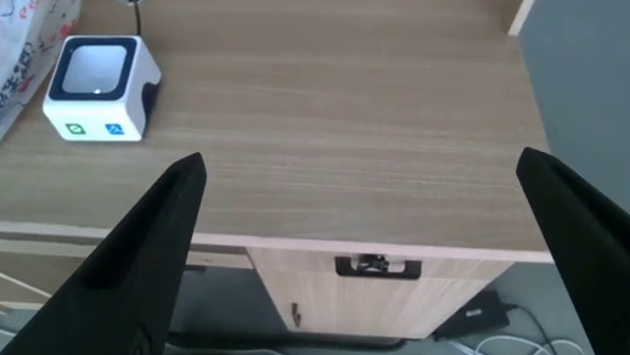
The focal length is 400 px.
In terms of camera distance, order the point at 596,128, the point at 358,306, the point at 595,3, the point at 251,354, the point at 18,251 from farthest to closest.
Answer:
the point at 595,3 → the point at 596,128 → the point at 251,354 → the point at 358,306 → the point at 18,251

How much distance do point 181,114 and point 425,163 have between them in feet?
1.006

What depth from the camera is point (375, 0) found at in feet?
2.036

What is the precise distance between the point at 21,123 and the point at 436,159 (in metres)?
0.515

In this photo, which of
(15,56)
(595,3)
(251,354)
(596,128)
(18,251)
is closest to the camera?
(15,56)

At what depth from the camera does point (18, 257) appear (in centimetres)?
77.3

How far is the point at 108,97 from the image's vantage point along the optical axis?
0.447 metres

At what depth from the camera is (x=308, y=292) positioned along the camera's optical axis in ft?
2.171

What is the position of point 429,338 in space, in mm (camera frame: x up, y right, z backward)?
(-445, 317, -1070)

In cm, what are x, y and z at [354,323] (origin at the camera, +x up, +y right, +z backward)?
(-31.4, 8.5, -83.9)

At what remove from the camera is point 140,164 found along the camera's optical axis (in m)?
0.469

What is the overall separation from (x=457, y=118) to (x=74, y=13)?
0.547 meters

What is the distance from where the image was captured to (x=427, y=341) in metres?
1.068

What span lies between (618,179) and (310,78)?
4.008ft

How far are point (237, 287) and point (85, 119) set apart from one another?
75.4 cm

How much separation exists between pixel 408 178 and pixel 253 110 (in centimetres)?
21.2

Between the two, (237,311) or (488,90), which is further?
(237,311)

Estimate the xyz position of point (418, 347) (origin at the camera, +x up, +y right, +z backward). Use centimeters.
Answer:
(-46.6, 28.5, -106.5)

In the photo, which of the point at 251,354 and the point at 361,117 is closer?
the point at 361,117

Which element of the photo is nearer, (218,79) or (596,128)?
(218,79)

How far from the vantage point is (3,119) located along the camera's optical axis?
0.477m

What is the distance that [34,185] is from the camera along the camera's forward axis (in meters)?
0.457

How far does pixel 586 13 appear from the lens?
163.0cm
